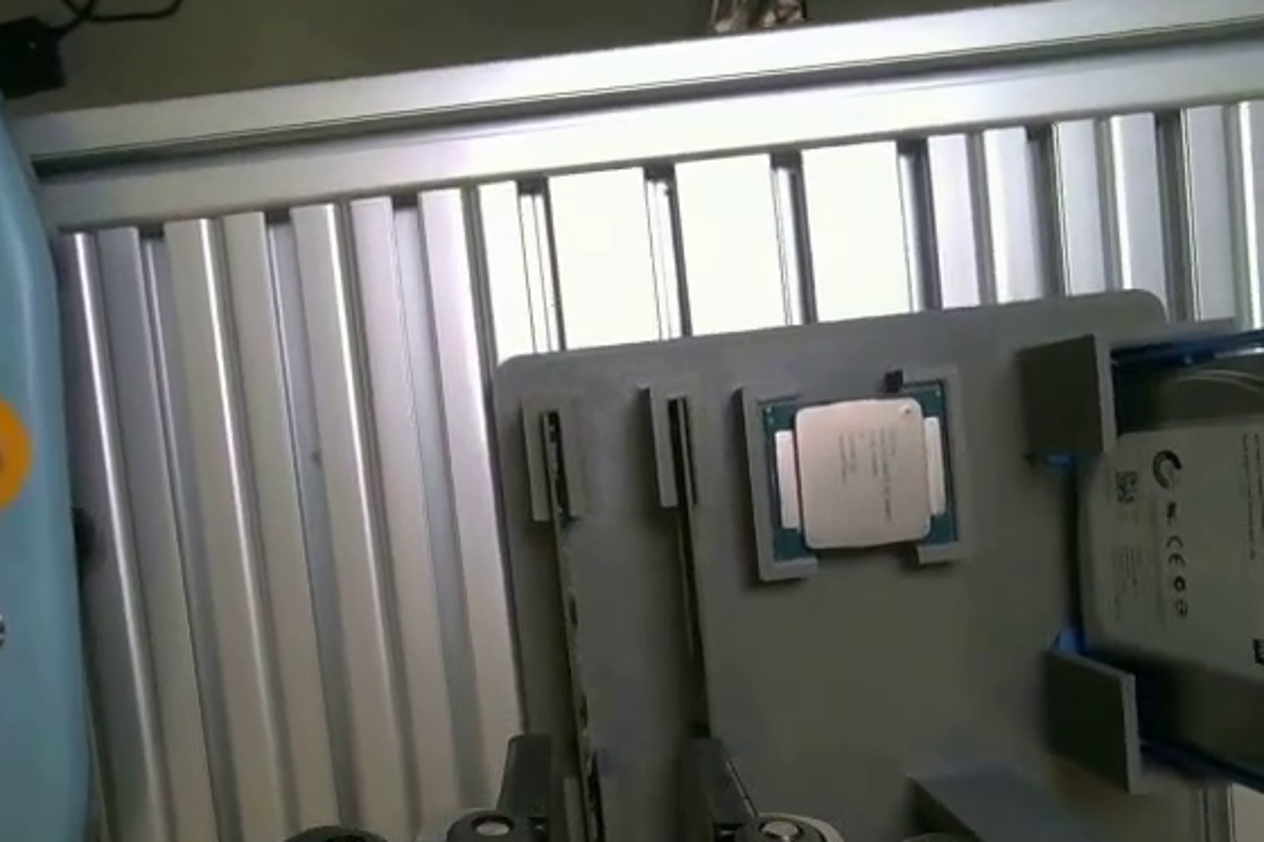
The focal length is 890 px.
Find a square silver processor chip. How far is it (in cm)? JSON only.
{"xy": [861, 448], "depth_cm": 25.8}
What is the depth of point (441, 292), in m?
0.278
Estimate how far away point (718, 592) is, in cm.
27.4
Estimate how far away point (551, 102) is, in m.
0.276
